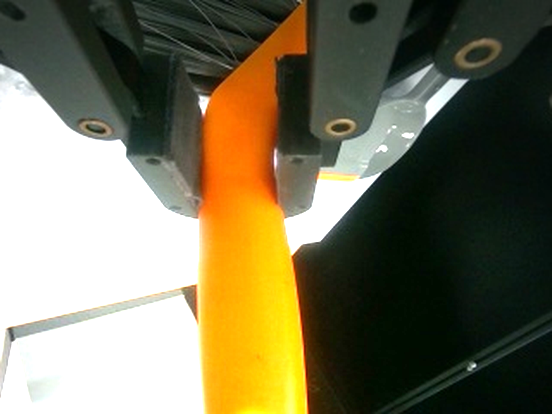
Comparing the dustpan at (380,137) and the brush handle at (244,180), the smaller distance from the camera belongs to the brush handle.
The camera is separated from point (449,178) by 92cm.
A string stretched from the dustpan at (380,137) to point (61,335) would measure 158cm.
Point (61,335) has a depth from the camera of 152cm.
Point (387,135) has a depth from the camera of 50cm.
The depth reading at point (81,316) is 160cm.
